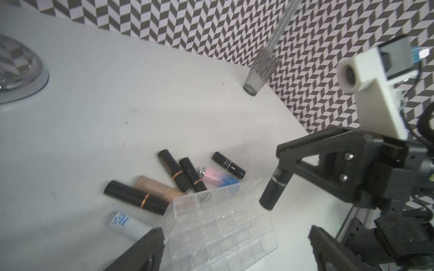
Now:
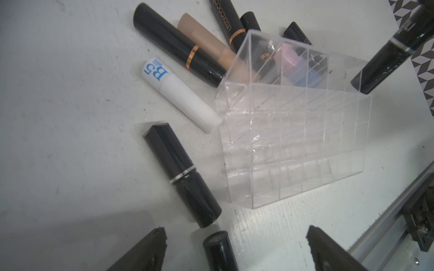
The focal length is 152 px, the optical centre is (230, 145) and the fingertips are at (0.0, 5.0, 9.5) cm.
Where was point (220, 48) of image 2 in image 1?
[164, 189]
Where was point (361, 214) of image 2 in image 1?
out of view
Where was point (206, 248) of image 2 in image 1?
out of view
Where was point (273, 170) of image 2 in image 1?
[213, 265]
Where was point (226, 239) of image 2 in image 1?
out of view
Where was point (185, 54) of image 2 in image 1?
[139, 202]
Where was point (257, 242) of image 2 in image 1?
out of view
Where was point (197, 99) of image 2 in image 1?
[149, 229]
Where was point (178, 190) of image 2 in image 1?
out of view
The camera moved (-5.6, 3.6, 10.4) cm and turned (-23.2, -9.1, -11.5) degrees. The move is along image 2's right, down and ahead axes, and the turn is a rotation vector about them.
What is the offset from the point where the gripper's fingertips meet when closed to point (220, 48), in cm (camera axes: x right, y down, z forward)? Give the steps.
Same point in image 1: (164, 189)
Lens distortion: small, but non-square pixels can throw off triangulation
Depth ≈ 15.3 cm
Right of the camera ≈ -1.0 cm
Down from the camera ≈ -9.2 cm
Offset = (right, down, depth) - fingertips = (-1.0, -9.2, 15.3) - (0.0, 5.0, 9.5) = (-1.0, -14.2, 5.8) cm
Between the fingers? no
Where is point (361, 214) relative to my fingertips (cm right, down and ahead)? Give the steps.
Same point in image 1: out of view, so can't triangulate
Depth ≈ 21.4 cm
Right of the camera ≈ 18.4 cm
Down from the camera ≈ 9.0 cm
Offset = (right, down, depth) - fingertips = (18.4, 9.0, 21.4) - (0.0, 5.0, 9.5) = (18.4, 4.0, 11.9) cm
Between the fingers? no
